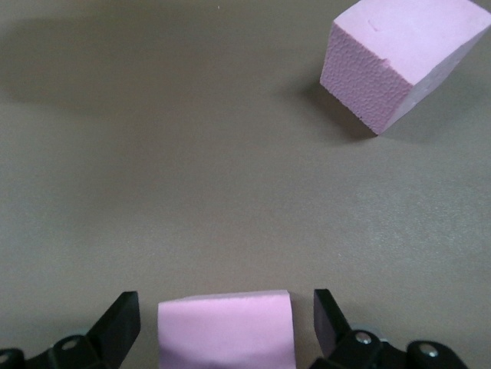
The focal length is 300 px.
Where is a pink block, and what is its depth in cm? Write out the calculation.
Pixel: (234, 330)
Edge pixels: (158, 329), (292, 329)
Size in the image = 292 - 158 = 134 px
Real size ≈ 5.8 cm
Depth = focal length × real size / size in the image = 300 × 5.8 / 134 = 13.0 cm
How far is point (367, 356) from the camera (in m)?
0.094
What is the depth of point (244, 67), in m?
0.237
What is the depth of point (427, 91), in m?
0.200
